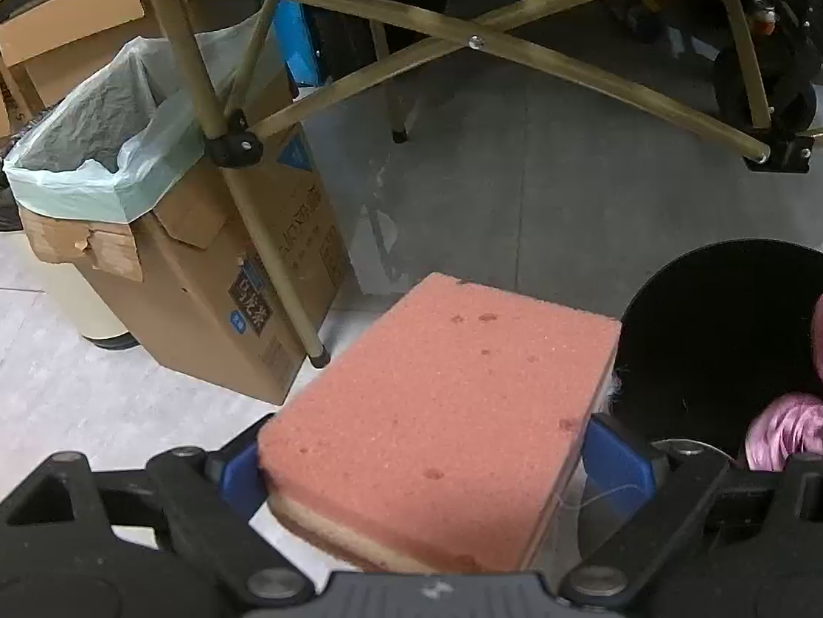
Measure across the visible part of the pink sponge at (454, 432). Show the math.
Actual size ≈ 7.1 cm
Edge pixels: (293, 400), (580, 458)
Apparent size = √((580 - 293)² + (458 - 400)²) = 293 px
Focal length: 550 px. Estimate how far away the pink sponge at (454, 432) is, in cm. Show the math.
Distance from the camera = focal length · actual size / apparent size = 550 · 7.1 / 293 = 13.3 cm
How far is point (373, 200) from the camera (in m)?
0.804
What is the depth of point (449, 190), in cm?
79.8
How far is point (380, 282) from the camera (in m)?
0.703
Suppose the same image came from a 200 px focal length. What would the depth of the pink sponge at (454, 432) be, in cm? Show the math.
Distance from the camera = focal length · actual size / apparent size = 200 · 7.1 / 293 = 4.8 cm
